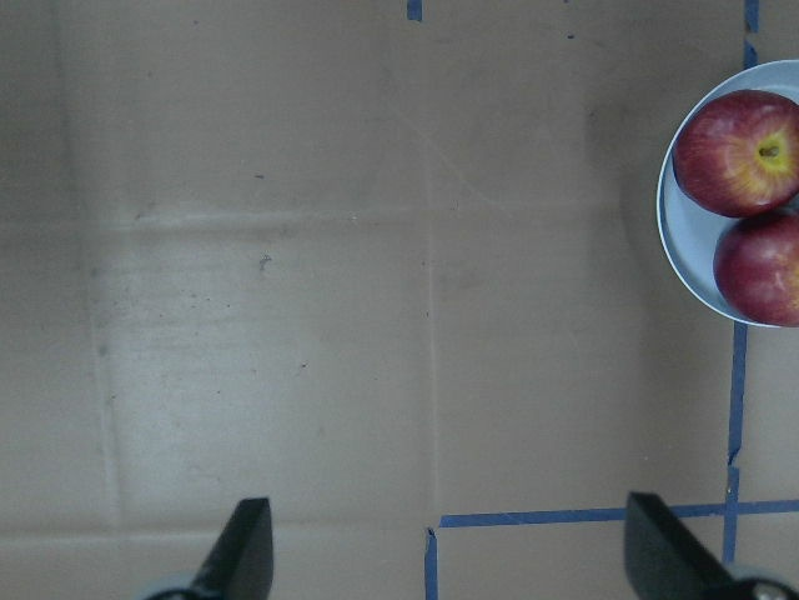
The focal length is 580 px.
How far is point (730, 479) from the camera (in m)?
0.45
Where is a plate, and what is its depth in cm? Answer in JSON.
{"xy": [692, 230], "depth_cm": 41.1}
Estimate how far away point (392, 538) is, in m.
0.45
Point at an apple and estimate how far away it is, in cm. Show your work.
Location: (737, 150)
Endpoints: (735, 91), (735, 216)
Apparent size = 216 - 91 = 125 px
True size ≈ 7.7 cm
Distance from the camera = focal length * true size / apparent size = 580 * 7.7 / 125 = 35.7 cm
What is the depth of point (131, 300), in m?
0.42
